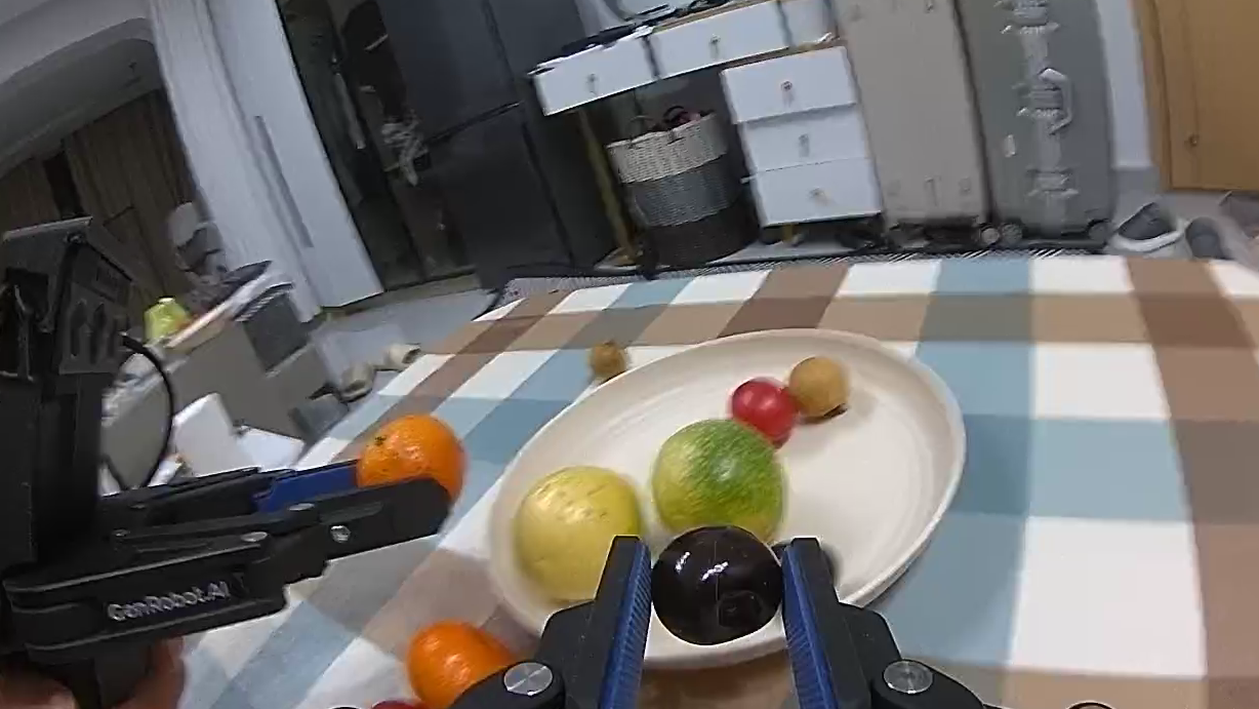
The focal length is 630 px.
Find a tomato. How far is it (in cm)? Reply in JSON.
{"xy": [761, 403], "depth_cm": 27.1}
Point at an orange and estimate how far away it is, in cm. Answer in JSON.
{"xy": [447, 658], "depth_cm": 17.6}
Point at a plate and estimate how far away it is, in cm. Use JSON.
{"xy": [875, 473], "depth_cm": 24.9}
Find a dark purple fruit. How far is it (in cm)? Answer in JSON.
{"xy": [715, 584], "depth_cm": 11.7}
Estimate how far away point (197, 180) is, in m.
2.318
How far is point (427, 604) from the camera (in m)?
0.256
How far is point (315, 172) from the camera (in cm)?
242.9
